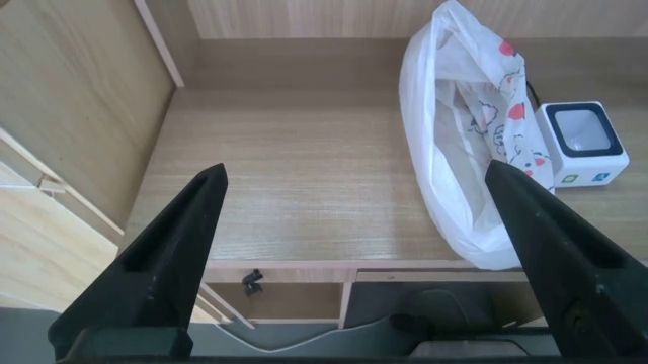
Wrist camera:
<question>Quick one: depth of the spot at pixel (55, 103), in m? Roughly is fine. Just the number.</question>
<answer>0.36</answer>
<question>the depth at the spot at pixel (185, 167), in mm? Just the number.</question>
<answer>496</answer>
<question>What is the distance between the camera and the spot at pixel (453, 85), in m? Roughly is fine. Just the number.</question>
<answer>0.56</answer>
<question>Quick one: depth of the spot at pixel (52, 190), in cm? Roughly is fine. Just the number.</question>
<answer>37</answer>
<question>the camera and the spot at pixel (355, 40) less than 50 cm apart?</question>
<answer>no</answer>
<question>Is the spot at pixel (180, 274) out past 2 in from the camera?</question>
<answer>yes</answer>
